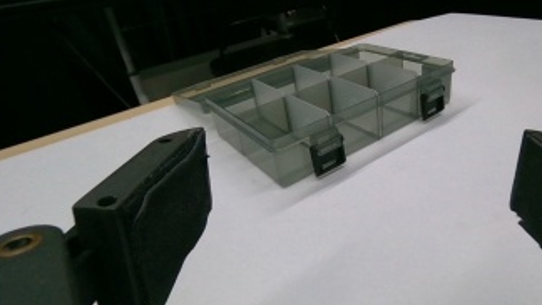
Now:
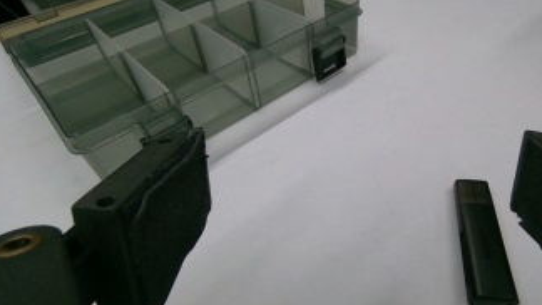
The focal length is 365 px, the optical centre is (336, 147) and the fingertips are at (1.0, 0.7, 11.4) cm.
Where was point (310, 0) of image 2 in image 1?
[409, 66]
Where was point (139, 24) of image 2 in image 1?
[280, 85]
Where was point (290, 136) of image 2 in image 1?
[409, 155]
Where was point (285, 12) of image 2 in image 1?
[397, 69]
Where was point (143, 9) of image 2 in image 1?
[284, 75]
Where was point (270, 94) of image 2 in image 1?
[387, 129]
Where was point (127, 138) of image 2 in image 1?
[302, 145]
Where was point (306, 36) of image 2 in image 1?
[416, 84]
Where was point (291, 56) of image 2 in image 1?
[399, 103]
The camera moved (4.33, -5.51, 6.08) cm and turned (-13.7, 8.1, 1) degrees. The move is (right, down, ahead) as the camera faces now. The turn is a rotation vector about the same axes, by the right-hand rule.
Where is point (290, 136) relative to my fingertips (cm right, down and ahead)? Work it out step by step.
Same point in image 1: (409, 155)
Lens distortion: small
Corrected for the turn = (409, 155) rotated by (13.7, -8.1, -1) degrees = (357, 66)
Disparity in y = 66 − 136 = -70 px
Pixels from centre = 66 − 147 = -81 px
Depth = (focal length × move down − pixels from centre × move ahead) ÷ disparity = (365 × (-5.51) − (-81) × 6.08) ÷ (-70) = (-2011.15 − (-492.48)) ÷ (-70) = -1518.67 ÷ (-70) = 21.7 cm
Right of the camera = (x − centre x) × depth ÷ focal length = (290 − 336) × 21.7 ÷ 365 = -2.7 cm
Down from the camera = (y − centre y) × depth ÷ focal length = (136 − 147) × 21.7 ÷ 365 = -0.7 cm
From the fingertips = (right, down, depth) − fingertips = (-2.7, -0.7, 21.7) − (1.0, 0.7, 11.4) = (-3.7, -1.4, 10.3) cm
Would closing now pinch that exact spot? no
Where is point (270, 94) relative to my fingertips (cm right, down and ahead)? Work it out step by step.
Same point in image 1: (387, 129)
Lens distortion: small
Corrected for the turn = (387, 129) rotated by (13.7, -8.1, -1) degrees = (335, 39)
Disparity in x = 335 − 270 = 65 px
Pixels from centre = 335 − 336 = -1 px
Depth = (focal length × move right − pixels from centre × move ahead) ÷ disparity = (365 × 4.33 − (-1) × 6.08) ÷ 65 = (1580.45 − (-6.08)) ÷ 65 = 1586.53 ÷ 65 = 24.4 cm
Right of the camera = (x − centre x) × depth ÷ focal length = (270 − 336) × 24.4 ÷ 365 = -4.4 cm
Down from the camera = (y − centre y) × depth ÷ focal length = (94 − 147) × 24.4 ÷ 365 = -3.5 cm
From the fingertips = (right, down, depth) − fingertips = (-4.4, -3.5, 24.4) − (1.0, 0.7, 11.4) = (-5.4, -4.2, 13.0) cm
Would closing now pinch that exact spot? no
